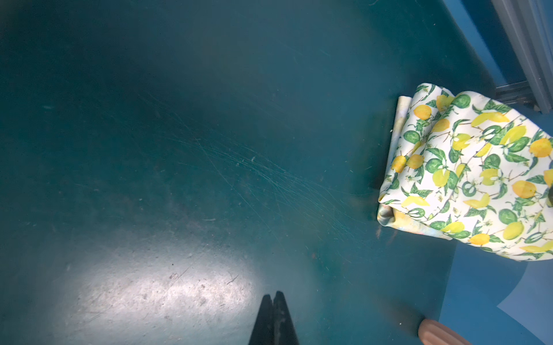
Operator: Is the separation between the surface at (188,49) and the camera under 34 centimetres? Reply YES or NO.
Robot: YES
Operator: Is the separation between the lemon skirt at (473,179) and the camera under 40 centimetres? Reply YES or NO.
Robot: YES
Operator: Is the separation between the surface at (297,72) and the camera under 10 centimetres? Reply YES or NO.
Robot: NO
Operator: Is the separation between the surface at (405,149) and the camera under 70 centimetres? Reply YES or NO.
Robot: YES
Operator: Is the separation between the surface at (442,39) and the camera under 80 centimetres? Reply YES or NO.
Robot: YES
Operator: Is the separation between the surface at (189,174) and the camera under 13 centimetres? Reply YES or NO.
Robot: NO
